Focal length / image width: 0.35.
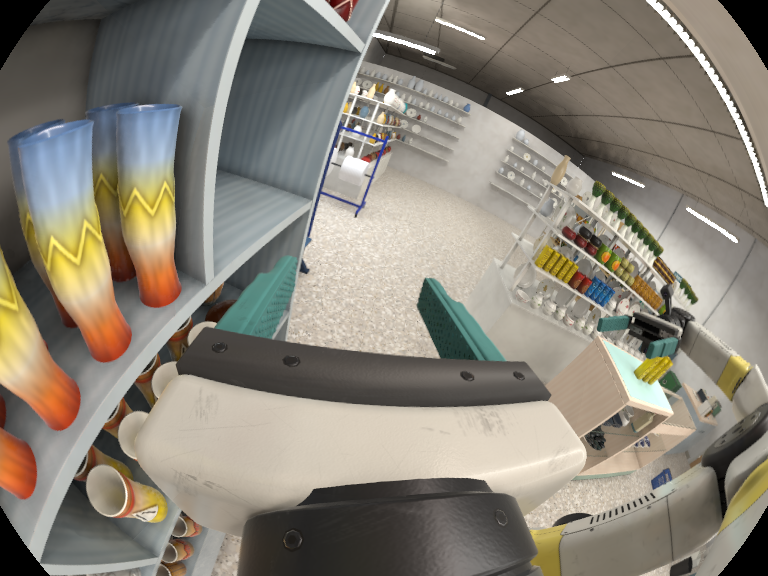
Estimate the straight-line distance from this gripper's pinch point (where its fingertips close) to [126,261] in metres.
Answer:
0.321

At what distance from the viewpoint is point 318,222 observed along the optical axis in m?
3.138

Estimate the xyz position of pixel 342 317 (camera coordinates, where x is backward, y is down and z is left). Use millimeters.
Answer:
(-2068, 232, 327)

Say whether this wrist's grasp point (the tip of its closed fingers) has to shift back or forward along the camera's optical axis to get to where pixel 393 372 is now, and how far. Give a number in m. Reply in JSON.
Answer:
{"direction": "back", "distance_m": 0.115}

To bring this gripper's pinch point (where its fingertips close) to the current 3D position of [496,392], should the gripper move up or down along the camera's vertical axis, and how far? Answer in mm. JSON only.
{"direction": "down", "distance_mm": 34}

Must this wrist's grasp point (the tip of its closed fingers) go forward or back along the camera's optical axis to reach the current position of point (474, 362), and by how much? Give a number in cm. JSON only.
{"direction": "back", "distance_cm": 10.4}

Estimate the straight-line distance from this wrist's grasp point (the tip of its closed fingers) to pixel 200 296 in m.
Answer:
0.246

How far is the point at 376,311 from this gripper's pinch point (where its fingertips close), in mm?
2095

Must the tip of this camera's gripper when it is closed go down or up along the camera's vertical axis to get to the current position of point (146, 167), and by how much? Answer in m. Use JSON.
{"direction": "up", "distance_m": 0.101}

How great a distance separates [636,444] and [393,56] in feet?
41.603

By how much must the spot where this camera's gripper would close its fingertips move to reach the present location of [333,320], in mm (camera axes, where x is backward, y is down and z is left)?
(-1823, 253, 371)

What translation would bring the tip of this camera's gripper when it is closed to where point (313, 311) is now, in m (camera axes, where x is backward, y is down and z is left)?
(-1.817, 0.185, 0.527)

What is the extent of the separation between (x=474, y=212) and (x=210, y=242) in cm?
733.8

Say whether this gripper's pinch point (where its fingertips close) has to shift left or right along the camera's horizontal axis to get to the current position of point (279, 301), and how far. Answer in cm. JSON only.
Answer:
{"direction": "left", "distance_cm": 3.7}

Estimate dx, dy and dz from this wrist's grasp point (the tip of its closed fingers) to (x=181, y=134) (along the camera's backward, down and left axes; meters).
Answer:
(-0.003, -0.157, 0.194)

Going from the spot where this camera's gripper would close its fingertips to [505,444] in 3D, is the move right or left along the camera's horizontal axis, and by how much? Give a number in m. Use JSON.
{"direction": "right", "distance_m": 0.045}

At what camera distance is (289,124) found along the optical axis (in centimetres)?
50.7

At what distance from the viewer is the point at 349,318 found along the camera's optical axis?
6.851ft

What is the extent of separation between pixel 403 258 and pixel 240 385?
10.375 feet

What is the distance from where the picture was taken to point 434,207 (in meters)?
5.547
